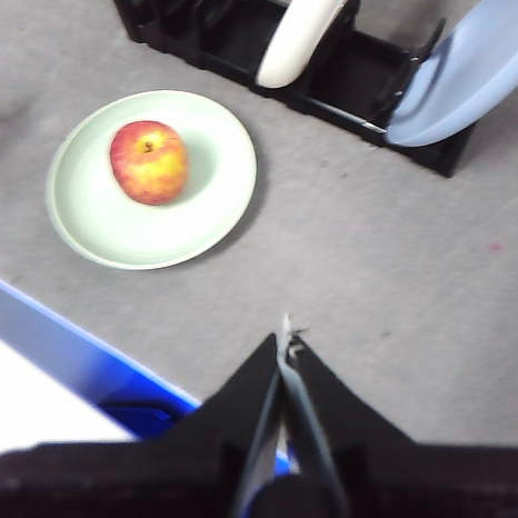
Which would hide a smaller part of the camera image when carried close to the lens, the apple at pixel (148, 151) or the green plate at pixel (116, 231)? the apple
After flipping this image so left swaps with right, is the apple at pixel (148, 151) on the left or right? right
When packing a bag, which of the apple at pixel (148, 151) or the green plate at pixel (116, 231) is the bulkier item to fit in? the green plate
